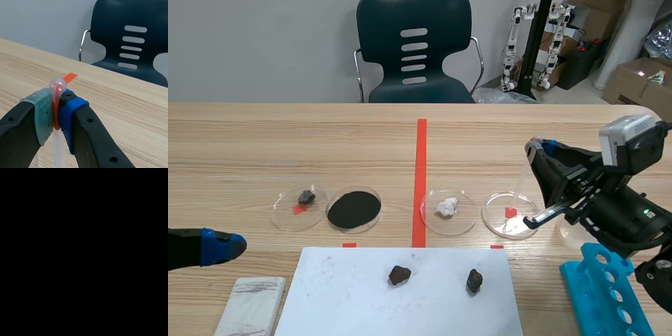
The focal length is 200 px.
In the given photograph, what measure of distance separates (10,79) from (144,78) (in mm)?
778

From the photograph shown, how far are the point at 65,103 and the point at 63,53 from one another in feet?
3.502

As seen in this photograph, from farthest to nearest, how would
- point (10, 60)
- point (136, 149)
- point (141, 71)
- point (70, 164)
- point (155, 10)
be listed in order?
1. point (141, 71)
2. point (155, 10)
3. point (10, 60)
4. point (136, 149)
5. point (70, 164)

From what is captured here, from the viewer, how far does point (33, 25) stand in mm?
1044

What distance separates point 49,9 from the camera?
3.313 ft

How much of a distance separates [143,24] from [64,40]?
16.57 inches

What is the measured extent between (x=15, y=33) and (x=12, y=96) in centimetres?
79.2

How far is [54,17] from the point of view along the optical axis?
3.404 feet

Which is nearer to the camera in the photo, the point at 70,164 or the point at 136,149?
the point at 70,164

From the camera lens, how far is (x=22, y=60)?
0.484m

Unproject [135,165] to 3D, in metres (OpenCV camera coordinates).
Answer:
(0.068, 0.107, 0.255)

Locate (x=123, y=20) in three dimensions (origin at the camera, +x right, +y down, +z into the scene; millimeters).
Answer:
(192, -307, 978)

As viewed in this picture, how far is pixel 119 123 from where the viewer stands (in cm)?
31.9

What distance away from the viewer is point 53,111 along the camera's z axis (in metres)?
0.120

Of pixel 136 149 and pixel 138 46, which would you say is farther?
pixel 138 46

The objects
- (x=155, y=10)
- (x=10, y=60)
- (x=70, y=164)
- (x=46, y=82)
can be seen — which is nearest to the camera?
(x=70, y=164)

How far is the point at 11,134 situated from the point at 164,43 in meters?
1.007

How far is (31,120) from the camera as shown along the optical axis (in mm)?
95

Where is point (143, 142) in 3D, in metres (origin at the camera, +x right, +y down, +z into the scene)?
(0.087, 0.087, 0.289)

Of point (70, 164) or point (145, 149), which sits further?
point (145, 149)

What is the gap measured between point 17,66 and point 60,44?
68.7 cm

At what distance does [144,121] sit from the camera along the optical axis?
1.076ft

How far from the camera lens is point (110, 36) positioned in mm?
1024
